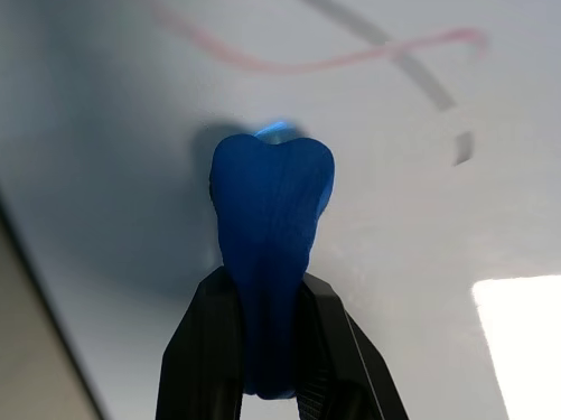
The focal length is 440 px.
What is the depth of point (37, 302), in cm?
17.3
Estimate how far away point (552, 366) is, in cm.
19.0
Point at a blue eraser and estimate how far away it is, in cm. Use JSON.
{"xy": [271, 188], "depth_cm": 12.3}
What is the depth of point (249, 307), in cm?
12.1
